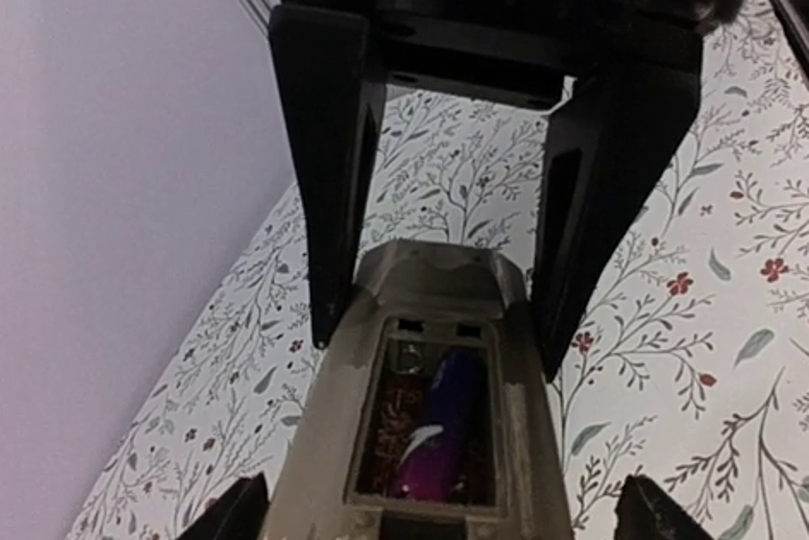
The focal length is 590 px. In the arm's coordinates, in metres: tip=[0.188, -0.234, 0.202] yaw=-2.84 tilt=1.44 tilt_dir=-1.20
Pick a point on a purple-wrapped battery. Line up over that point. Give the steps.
Purple-wrapped battery: at (431, 462)
Where the gripper would land: (444, 509)
Offset right in the image ≈ 0.004 m
Offset up in the image ≈ 0.002 m
Image right, in the arm's axes = (cos(yaw), sin(yaw)) = (cos(-2.84), sin(-2.84)) = (-0.955, -0.297)
Image up, in the arm's axes = (-sin(yaw), cos(yaw)) = (0.297, -0.955)
Move = offset right · image right + offset up · image up = 0.004 · (-0.955, -0.297) + 0.002 · (0.297, -0.955) = (-0.003, -0.003) m
Target = tip + move = (0.188, -0.234) + (-0.003, -0.003) = (0.185, -0.237) m
Length of the move = √((-0.003)² + (-0.003)²) = 0.004 m
Lined up before the move (within 0.02 m)? 0.004 < 0.02, so yes
